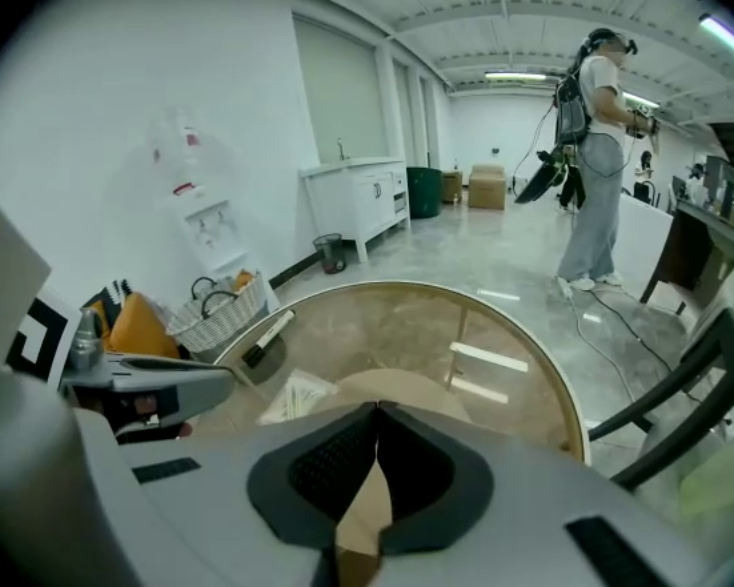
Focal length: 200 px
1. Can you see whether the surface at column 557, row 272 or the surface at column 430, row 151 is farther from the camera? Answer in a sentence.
Between the surface at column 557, row 272 and the surface at column 430, row 151, the one lying at greater depth is the surface at column 430, row 151.
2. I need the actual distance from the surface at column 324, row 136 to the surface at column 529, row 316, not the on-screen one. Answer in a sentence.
Going straight from the surface at column 324, row 136 to the surface at column 529, row 316 covers 2.25 meters.
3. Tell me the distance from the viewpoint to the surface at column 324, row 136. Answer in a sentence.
The range from the camera to the surface at column 324, row 136 is 1.70 meters.
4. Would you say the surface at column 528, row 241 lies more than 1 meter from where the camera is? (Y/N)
Y
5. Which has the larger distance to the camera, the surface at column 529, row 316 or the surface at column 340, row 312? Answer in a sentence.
Comparing how far the surface at column 529, row 316 and the surface at column 340, row 312 are from the camera, the farther is the surface at column 529, row 316.
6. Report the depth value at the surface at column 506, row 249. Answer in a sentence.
As far as I can tell, the surface at column 506, row 249 is 1.51 meters from the camera.
